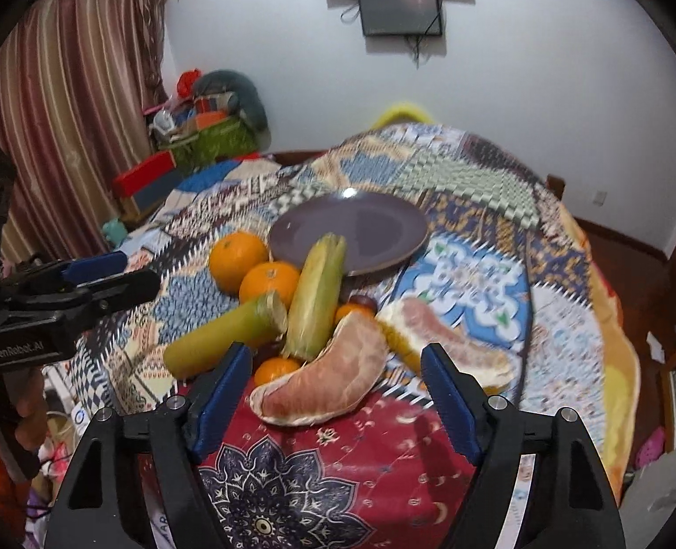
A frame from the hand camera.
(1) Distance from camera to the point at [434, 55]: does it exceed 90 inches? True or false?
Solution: False
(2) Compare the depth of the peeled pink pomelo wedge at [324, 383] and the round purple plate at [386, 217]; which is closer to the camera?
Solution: The peeled pink pomelo wedge
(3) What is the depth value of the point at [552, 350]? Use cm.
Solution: 19 centimetres
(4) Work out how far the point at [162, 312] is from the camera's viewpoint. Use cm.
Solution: 25 centimetres
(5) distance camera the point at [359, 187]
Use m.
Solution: 0.46 metres
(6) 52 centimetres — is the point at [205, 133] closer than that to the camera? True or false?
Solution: False
